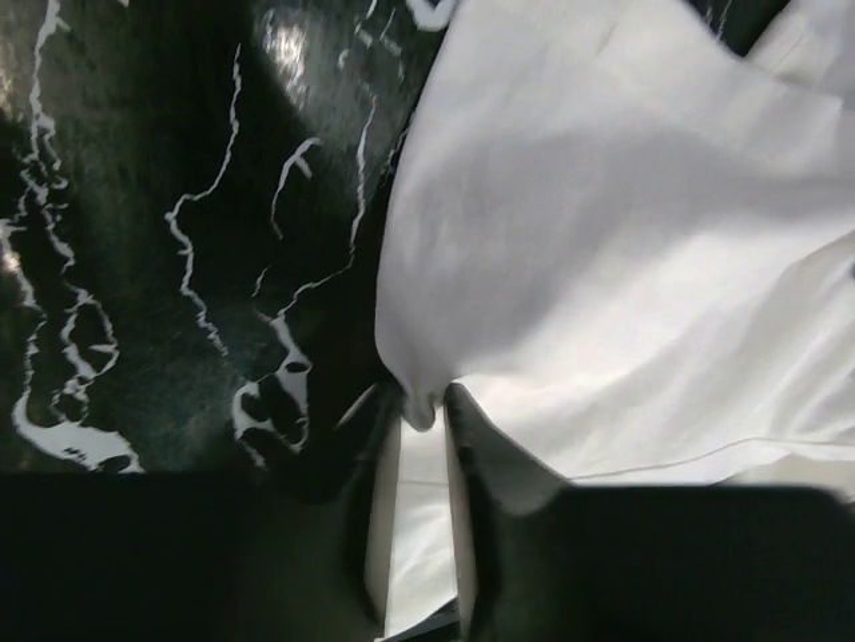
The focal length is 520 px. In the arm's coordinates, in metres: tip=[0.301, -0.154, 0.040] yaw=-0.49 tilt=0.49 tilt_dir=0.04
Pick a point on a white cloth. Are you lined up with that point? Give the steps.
White cloth: pixel (619, 254)
Spot straight below the gripper: (395, 351)
Gap right in the image ≈ 0.078 m
Gap up in the image ≈ 0.021 m
Image right, in the arm's axes = (cos(yaw), sin(yaw)) = (cos(-0.49), sin(-0.49)) = (0.882, -0.471)
Image up, in the arm's axes = (-sin(yaw), cos(yaw)) = (0.471, 0.882)
Move = gap right · image right + gap up · image up = 0.078 · (0.882, -0.471) + 0.021 · (0.471, 0.882) = (0.079, -0.018) m
Goal = tip + move = (0.301, -0.154) + (0.079, -0.018) = (0.380, -0.172) m
Distance to move = √(0.079² + (-0.018)²) = 0.081 m
Lined up (within 0.02 m)? 0.081 ≥ 0.02, so no
